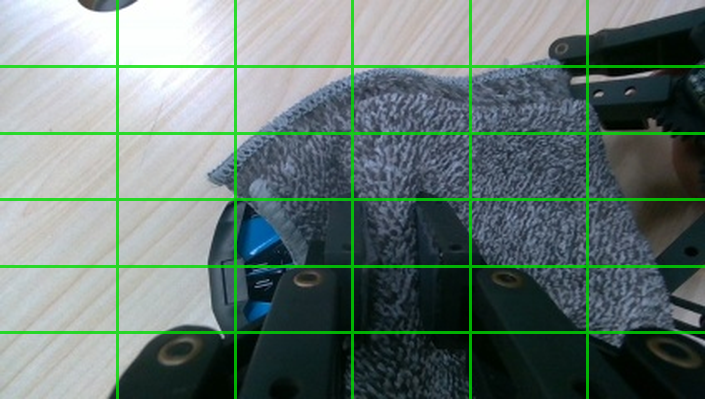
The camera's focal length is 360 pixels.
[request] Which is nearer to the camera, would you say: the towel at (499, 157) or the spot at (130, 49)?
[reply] the towel at (499, 157)
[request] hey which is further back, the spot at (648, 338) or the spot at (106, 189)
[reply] the spot at (106, 189)
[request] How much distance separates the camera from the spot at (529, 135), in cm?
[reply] 13.2 cm
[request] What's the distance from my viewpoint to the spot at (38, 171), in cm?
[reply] 19.6 cm
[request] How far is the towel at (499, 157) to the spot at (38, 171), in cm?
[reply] 23.4 cm
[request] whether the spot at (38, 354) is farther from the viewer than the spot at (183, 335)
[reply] yes
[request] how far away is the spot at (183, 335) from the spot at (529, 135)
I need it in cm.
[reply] 12.7 cm
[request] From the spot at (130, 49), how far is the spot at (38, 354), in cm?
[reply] 17.6 cm
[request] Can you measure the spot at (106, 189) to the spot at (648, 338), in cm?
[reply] 22.5 cm
